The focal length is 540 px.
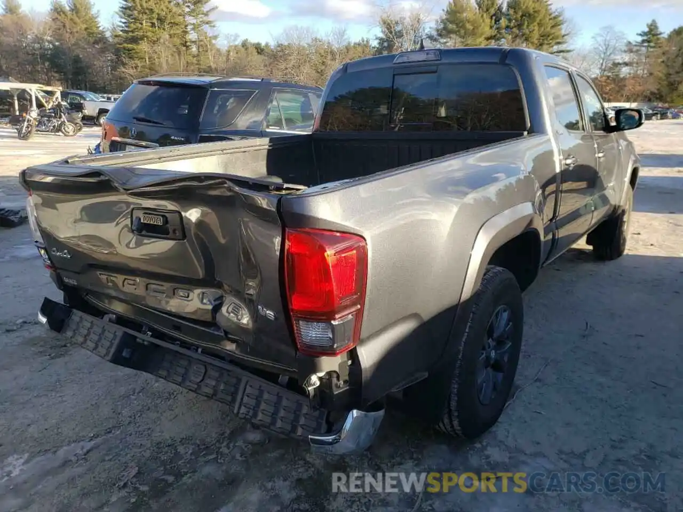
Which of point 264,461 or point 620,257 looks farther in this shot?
point 620,257

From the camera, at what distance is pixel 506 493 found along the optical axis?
252 cm

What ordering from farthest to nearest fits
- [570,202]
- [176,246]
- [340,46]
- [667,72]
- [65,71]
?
[667,72] > [65,71] > [340,46] > [570,202] > [176,246]

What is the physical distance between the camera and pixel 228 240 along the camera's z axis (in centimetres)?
212

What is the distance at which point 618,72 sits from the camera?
67688 millimetres

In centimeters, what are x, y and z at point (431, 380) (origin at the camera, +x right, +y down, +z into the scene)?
(40, 56, 243)

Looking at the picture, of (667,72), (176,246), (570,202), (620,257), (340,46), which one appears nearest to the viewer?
(176,246)

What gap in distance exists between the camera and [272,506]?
244cm

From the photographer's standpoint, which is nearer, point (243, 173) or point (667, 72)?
point (243, 173)

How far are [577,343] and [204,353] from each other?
9.12ft

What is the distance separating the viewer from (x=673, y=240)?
6.70 meters

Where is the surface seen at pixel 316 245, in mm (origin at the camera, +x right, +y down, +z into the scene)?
(-85, -35, 1842)

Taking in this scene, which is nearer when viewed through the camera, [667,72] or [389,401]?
[389,401]

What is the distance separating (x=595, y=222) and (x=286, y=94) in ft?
15.5

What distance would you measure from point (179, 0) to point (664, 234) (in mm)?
53540

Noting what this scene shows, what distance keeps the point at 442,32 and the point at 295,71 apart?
83.5 feet

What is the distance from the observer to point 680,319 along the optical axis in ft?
14.3

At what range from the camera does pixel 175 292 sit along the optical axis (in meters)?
2.44

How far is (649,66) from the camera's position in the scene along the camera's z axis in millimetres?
65188

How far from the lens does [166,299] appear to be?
248cm

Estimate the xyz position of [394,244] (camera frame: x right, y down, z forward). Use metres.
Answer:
(0.20, -0.05, 2.06)

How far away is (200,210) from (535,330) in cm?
300

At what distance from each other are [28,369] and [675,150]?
2019 cm
